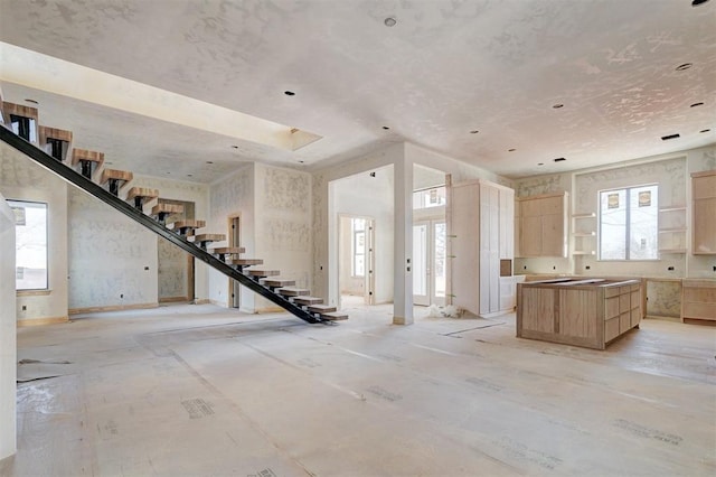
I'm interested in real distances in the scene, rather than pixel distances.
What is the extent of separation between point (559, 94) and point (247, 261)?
5.11 m

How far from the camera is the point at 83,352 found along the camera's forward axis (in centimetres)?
440

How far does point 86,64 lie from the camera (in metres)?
3.78

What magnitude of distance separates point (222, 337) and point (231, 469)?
3.60 m

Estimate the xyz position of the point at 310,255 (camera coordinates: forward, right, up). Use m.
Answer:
(8.44, -1.14, -0.41)

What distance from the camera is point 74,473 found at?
191cm

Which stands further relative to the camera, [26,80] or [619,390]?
[26,80]

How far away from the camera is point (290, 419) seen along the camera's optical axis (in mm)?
2535

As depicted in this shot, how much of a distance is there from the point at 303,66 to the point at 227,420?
3408 millimetres

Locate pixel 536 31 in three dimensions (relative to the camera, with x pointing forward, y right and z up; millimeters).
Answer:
(3189, 1610, 1863)

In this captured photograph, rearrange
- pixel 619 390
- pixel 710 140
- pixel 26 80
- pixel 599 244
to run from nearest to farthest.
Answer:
pixel 619 390 → pixel 26 80 → pixel 710 140 → pixel 599 244

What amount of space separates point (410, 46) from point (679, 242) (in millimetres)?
7046

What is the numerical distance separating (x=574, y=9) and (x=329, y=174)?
225 inches

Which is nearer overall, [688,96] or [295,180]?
[688,96]

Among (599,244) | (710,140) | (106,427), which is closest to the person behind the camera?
(106,427)

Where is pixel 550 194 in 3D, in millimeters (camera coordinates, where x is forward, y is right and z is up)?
(8344, 4556, 1043)

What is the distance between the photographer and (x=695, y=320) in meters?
6.41

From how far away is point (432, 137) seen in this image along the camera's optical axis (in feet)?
19.8

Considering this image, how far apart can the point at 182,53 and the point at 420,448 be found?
13.3ft

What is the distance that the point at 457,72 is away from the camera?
392 cm

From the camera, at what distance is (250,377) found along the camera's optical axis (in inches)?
135

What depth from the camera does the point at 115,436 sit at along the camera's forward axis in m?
2.30

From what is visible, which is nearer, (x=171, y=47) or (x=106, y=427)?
(x=106, y=427)
